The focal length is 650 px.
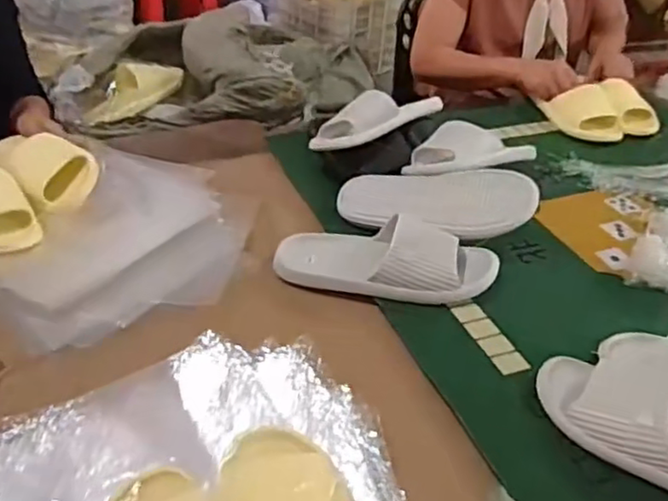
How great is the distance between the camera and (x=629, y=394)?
0.65 m

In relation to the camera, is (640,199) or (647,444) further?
(640,199)

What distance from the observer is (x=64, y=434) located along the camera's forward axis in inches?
23.25

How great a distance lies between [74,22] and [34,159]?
1.67m

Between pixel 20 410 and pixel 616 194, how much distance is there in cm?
92.7

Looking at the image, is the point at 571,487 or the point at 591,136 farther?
the point at 591,136

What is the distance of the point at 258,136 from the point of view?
117.8cm

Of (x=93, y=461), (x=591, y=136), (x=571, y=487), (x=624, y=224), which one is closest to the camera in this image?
(x=93, y=461)

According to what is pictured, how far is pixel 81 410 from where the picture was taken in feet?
1.99

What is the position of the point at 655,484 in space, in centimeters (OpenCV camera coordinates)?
(31.1, 22.6, 62.5)

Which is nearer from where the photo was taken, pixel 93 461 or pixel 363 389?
pixel 93 461

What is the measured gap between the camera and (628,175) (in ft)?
3.64

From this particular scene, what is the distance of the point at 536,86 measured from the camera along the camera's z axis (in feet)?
4.38

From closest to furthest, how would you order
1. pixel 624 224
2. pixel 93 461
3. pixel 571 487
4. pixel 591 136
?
pixel 93 461 < pixel 571 487 < pixel 624 224 < pixel 591 136

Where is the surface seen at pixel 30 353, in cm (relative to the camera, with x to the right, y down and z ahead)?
(-33.9, 11.6, 72.5)

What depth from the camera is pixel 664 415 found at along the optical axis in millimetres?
621

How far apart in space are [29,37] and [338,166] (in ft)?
5.54

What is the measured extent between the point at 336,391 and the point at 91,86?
919 mm

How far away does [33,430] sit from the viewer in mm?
588

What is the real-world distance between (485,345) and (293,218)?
1.181ft

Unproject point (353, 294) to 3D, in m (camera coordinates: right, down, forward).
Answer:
(0.025, 0.057, 0.835)

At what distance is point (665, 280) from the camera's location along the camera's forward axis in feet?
2.83

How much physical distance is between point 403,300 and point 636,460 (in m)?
0.31
